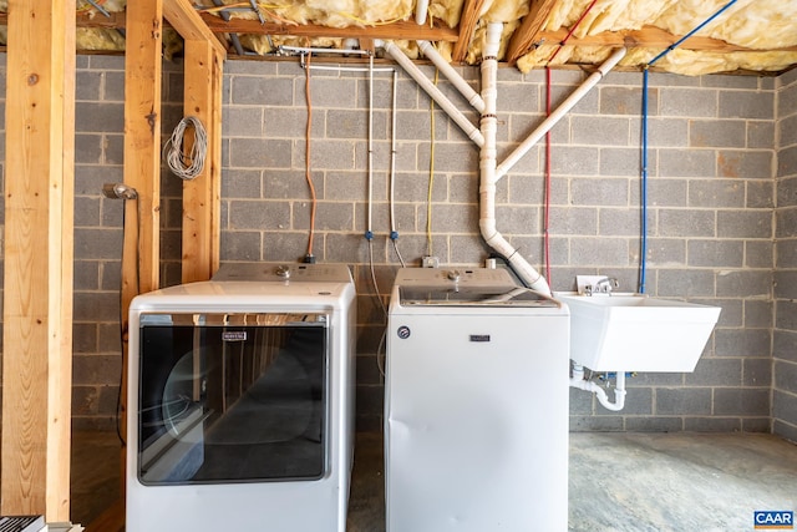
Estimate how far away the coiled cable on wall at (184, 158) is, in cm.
175.5
